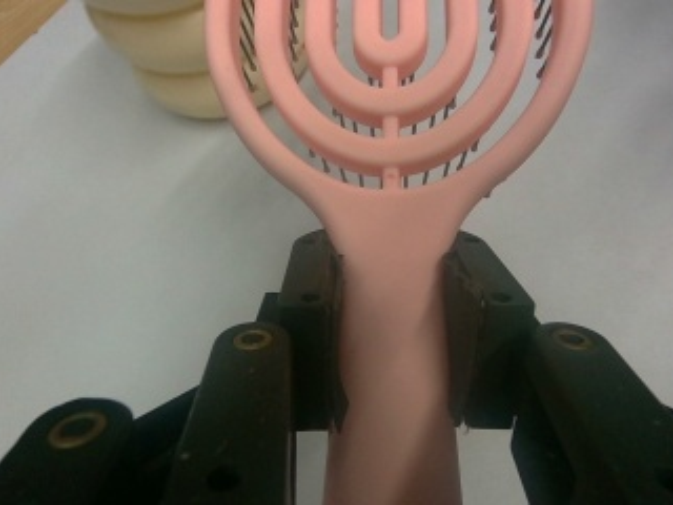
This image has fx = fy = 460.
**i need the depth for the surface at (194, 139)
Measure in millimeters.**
Looks like 238 mm.

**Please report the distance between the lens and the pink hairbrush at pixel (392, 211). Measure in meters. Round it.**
The camera is 0.08 m from the pink hairbrush at pixel (392, 211).

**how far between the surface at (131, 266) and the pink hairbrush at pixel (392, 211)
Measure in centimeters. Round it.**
approx 18 cm

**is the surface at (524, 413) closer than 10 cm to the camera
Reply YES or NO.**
YES.

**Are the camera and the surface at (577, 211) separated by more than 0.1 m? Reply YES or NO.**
YES.

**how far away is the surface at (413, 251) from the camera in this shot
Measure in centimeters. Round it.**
Looks like 8 cm.

